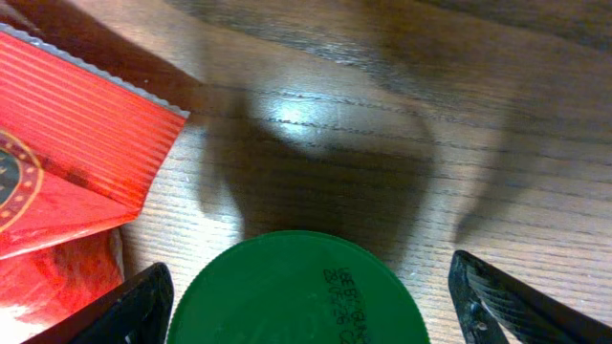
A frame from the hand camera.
### What's the distance to the spot at pixel 469,239 from the camera position? No need to be exact. Write numbers in words.
Ninety-nine millimetres

### depth from camera for the spot at pixel 557,85
No need to be exact. Write numbers in words.
Seventy millimetres

### camera to the spot at pixel 396,320 distance pls
No need to be exact. Write numbers in words.
Eighty millimetres

### Is the spot at pixel 54,140 less than 200 millimetres out from the lens? (Y/N)
Y

### quick check: the spot at pixel 239,279 or the spot at pixel 416,273 closer to cam?
The spot at pixel 239,279

### Please verify whether the lens is less than 210 millimetres from the spot at pixel 293,120. (Y/N)
Y

### Measure how far the spot at pixel 416,273 and the spot at pixel 54,140 are from each other. No need to be exact. Write numbers in words.
One hundred sixteen millimetres

